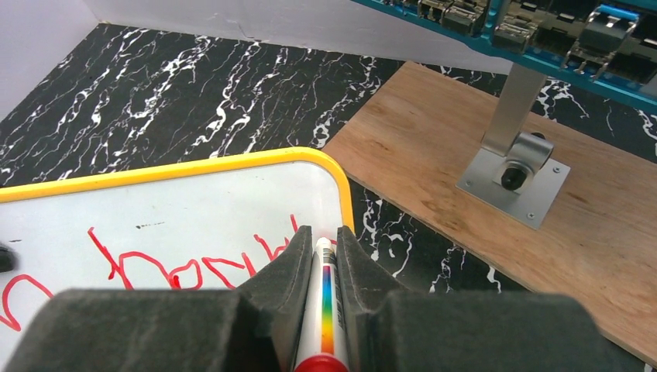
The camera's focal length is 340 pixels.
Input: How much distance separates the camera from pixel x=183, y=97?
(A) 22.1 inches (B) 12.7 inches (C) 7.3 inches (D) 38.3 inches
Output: A
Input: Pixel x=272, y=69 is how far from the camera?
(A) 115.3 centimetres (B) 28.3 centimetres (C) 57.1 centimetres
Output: C
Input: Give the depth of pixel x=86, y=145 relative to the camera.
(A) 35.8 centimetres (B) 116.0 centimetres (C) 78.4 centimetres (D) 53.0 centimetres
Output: D
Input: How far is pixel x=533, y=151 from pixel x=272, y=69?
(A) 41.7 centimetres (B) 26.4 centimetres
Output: A
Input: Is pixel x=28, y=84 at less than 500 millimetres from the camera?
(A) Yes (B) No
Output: B
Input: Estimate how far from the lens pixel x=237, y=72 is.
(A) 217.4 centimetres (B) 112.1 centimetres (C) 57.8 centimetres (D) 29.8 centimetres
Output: C
